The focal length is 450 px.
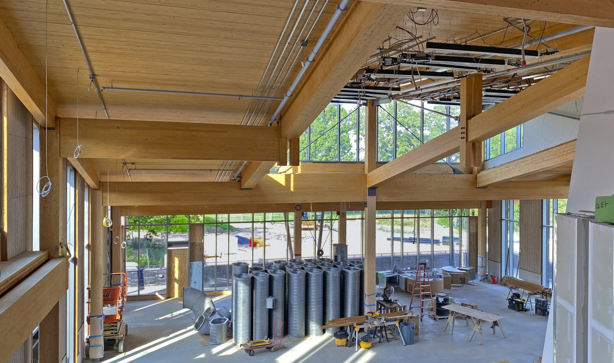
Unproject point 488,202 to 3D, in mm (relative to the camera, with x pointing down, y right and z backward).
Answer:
(905, 7896, -19688)

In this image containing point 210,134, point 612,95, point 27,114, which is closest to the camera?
point 612,95

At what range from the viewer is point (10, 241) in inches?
211

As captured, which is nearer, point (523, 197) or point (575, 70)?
point (575, 70)

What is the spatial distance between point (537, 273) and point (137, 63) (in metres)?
16.7

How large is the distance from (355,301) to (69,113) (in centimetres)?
877

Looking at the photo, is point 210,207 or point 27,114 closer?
point 27,114

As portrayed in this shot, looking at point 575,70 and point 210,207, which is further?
point 210,207

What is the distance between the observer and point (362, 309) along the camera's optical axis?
13148 mm

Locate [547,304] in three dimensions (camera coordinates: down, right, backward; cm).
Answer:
(381, 746, -1403)

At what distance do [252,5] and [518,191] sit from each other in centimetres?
1275

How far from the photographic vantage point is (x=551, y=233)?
54.2ft

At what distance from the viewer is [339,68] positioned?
16.6 feet

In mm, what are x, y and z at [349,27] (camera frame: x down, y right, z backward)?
(-1576, 431, -4617)

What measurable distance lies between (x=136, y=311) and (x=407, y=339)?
880cm

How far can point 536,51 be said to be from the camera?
6625mm

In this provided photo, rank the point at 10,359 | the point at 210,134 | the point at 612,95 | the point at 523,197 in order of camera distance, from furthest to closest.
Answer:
1. the point at 523,197
2. the point at 210,134
3. the point at 10,359
4. the point at 612,95

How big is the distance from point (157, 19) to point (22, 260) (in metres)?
3.31

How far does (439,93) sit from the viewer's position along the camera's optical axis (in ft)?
36.1

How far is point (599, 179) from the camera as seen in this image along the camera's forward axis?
151 inches

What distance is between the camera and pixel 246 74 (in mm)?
6031

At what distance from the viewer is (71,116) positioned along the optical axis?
789 cm

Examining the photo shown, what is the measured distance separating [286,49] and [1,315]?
376cm
